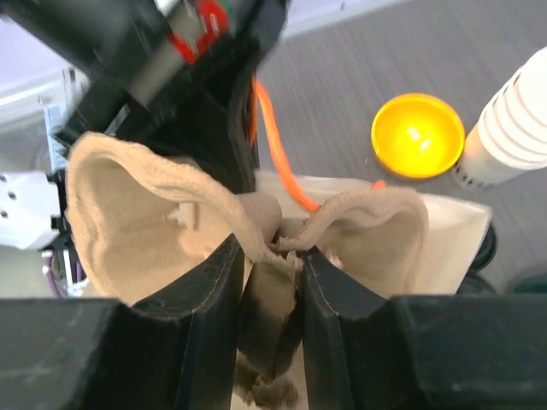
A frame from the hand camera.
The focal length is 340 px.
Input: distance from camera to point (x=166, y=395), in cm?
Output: around 5.2 cm
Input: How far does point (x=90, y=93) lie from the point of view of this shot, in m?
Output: around 0.114 m
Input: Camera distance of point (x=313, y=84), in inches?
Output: around 20.1 in
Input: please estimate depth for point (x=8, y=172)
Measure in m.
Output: around 0.511 m
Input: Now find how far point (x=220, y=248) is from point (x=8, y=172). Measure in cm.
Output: around 55.3 cm
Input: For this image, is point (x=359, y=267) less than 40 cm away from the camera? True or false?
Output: true
